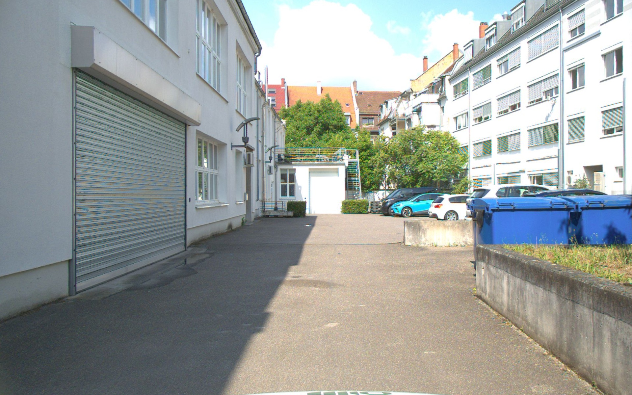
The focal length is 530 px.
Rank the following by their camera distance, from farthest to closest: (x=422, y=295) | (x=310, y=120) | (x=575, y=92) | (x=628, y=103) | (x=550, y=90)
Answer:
(x=310, y=120) > (x=550, y=90) > (x=575, y=92) > (x=628, y=103) > (x=422, y=295)

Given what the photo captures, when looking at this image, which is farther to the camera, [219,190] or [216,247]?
[219,190]

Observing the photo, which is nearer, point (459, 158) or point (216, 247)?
point (216, 247)

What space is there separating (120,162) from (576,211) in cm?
778

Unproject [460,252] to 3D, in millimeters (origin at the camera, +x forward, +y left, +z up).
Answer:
(12923, -3376, -1359)

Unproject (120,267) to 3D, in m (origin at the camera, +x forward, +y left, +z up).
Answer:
(9.67, 3.64, -1.27)

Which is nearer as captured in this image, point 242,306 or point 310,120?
point 242,306

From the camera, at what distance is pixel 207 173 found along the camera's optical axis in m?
18.1

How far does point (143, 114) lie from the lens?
1087 cm

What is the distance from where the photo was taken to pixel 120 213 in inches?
379

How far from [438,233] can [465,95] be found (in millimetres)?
38823

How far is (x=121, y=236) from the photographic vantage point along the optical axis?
31.8 feet

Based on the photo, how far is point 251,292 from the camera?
814 centimetres

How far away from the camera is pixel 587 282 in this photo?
170 inches

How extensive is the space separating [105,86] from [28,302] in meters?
3.76

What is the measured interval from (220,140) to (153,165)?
728 cm

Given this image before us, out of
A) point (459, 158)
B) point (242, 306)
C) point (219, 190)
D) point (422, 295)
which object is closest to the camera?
point (242, 306)

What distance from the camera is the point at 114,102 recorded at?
9.33m

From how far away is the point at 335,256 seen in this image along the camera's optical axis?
1276 centimetres

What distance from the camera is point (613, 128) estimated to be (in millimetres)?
31085

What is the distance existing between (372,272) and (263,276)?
82.1 inches

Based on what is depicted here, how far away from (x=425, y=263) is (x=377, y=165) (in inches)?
1607

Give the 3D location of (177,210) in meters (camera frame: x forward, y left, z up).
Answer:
(13.41, 3.61, -0.38)
